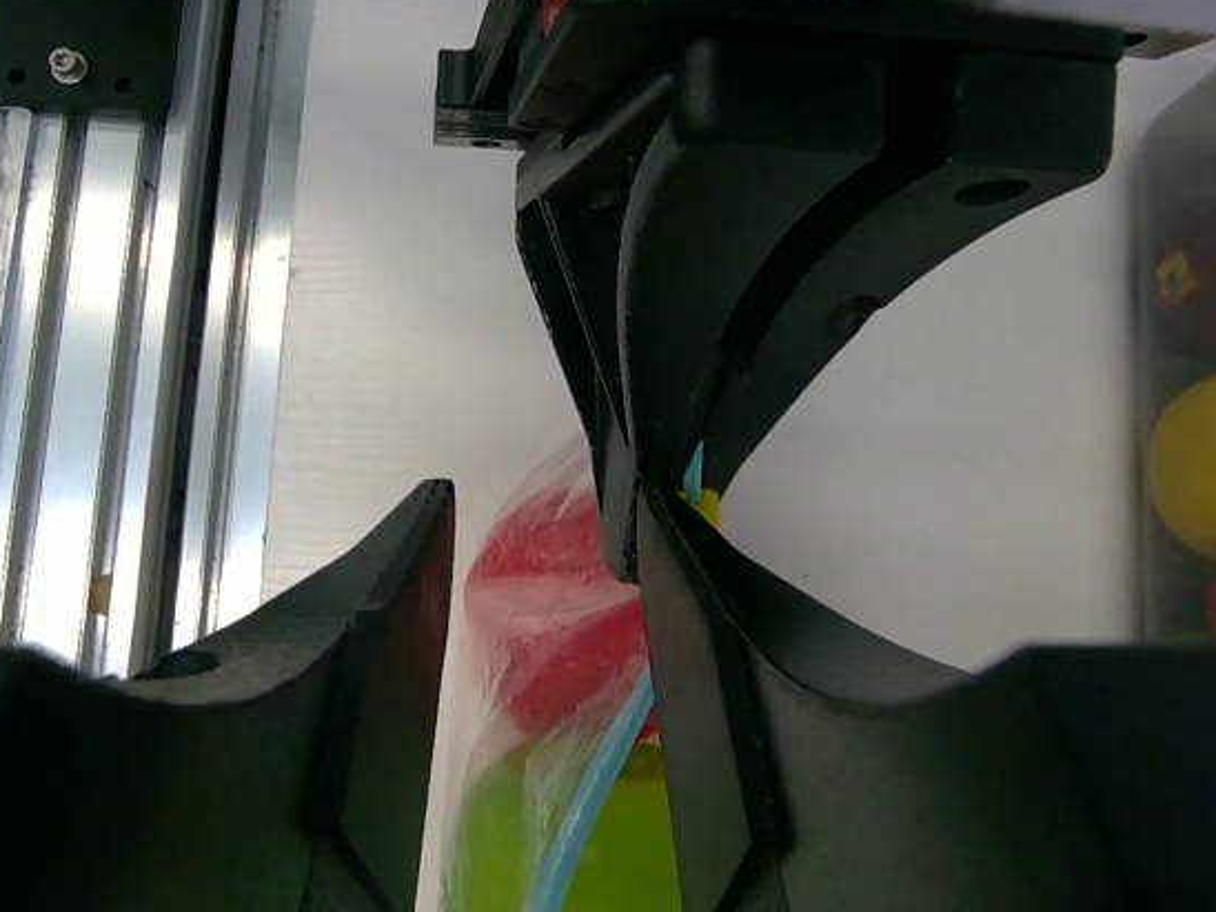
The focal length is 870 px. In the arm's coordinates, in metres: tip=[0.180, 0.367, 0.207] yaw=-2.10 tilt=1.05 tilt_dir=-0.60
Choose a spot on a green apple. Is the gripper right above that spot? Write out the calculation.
Green apple: pixel (629, 862)
Going straight down, the gripper lands at: (489, 524)
Gap right in the picture ≈ 0.027 m
Gap up in the picture ≈ -0.082 m
Picture right, in the arm's axes = (cos(yaw), sin(yaw)) = (cos(-2.10), sin(-2.10)) = (-0.505, -0.863)
Picture up, in the arm's axes = (-sin(yaw), cos(yaw)) = (0.863, -0.505)
Move = gap right * picture right + gap up * picture up = 0.027 * (-0.505, -0.863) + (-0.082) * (0.863, -0.505) = (-0.084, 0.018) m
New position = tip + move = (0.180, 0.367) + (-0.084, 0.018) = (0.096, 0.385) m
Distance to move = sqrt((-0.084)^2 + 0.018^2) = 0.086 m
Lined up (within 0.02 m)? 0.086 >= 0.02, so no
